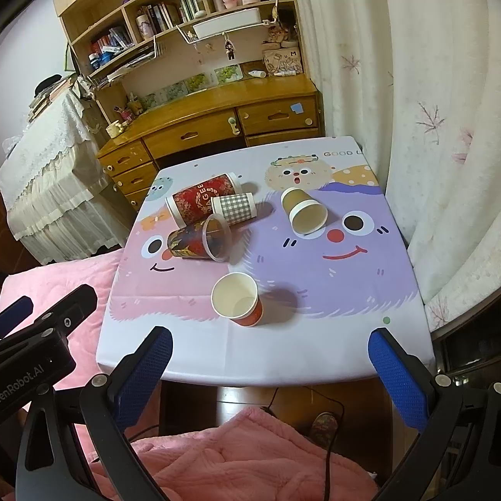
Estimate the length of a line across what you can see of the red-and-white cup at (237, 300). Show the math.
Real size ≈ 7.5 cm
Opposite edges: (229, 318), (249, 275)
Size in the image = sqrt((249 - 229)^2 + (318 - 275)^2) = 47 px
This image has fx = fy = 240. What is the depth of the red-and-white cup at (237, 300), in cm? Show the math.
Distance from the camera = focal length * real size / size in the image = 240 * 7.5 / 47 = 38.3 cm
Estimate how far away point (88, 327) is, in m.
0.63
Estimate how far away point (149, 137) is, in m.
1.07
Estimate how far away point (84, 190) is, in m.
1.22
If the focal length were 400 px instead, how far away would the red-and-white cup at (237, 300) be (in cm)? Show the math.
Distance from the camera = focal length * real size / size in the image = 400 * 7.5 / 47 = 63.8 cm
